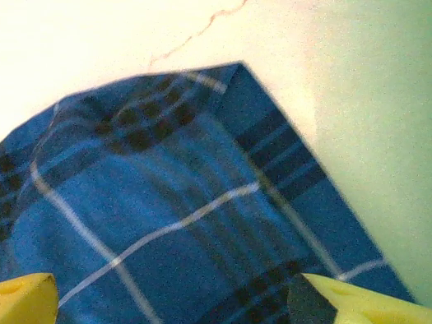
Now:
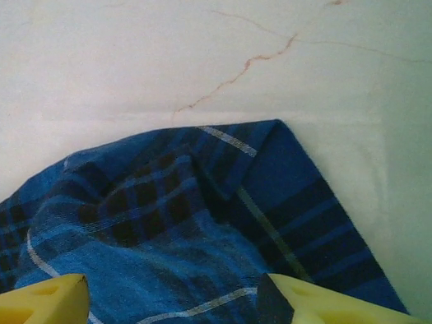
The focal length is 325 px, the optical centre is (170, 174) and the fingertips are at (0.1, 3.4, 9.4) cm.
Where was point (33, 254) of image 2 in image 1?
[40, 182]
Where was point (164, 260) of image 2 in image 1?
[165, 170]
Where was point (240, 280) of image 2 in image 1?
[226, 183]
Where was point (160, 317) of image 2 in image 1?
[156, 233]
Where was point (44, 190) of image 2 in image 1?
[34, 135]
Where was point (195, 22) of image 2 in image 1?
out of view
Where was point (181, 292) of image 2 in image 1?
[176, 203]
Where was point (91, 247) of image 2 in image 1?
[100, 166]
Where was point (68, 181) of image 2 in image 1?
[73, 110]
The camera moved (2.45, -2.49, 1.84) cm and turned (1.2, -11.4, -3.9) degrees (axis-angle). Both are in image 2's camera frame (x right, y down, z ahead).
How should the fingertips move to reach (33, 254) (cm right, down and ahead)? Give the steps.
Match in image 1: (40, 182)
Lens distortion: small
Without the rotation = (40, 182) rotated by (-1.2, 11.4, 3.9) degrees = (110, 182)
Disparity in x = 110 − 33 = 77 px
Pixels from centre = 110 − 170 = -60 px
Depth = (focal length × move right − pixels from centre × move ahead) ÷ disparity = (325 × 2.45 − (-60) × 1.84) ÷ 77 = (796.25 − (-110.4)) ÷ 77 = 906.65 ÷ 77 = 11.8 cm
Right of the camera = (x − centre x) × depth ÷ focal length = (33 − 170) × 11.8 ÷ 325 = -5.0 cm
Down from the camera = (y − centre y) × depth ÷ focal length = (254 − 174) × 11.8 ÷ 325 = 2.9 cm
Offset = (right, down, depth) − fingertips = (-5.0, 2.9, 11.8) − (0.1, 3.4, 9.4) = (-5.1, -0.5, 2.4) cm
Between the fingers? no
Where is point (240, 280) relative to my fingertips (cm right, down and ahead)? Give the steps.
Match in image 1: (226, 183)
Lens distortion: small
Without the rotation = (226, 183) rotated by (-1.2, 11.4, 3.9) degrees = (295, 197)
Disparity in y = 197 − 280 = -83 px
Pixels from centre = 197 − 174 = 23 px
Depth = (focal length × move down − pixels from centre × move ahead) ÷ disparity = (325 × (-2.49) − 23 × 1.84) ÷ (-83) = (-809.25 − 42.32) ÷ (-83) = -851.57 ÷ (-83) = 10.3 cm
Right of the camera = (x − centre x) × depth ÷ focal length = (240 − 170) × 10.3 ÷ 325 = 2.2 cm
Down from the camera = (y − centre y) × depth ÷ focal length = (280 − 174) × 10.3 ÷ 325 = 3.4 cm
Offset = (right, down, depth) − fingertips = (2.2, 3.4, 10.3) − (0.1, 3.4, 9.4) = (2.1, 0.0, 0.9) cm
Between the fingers? maybe
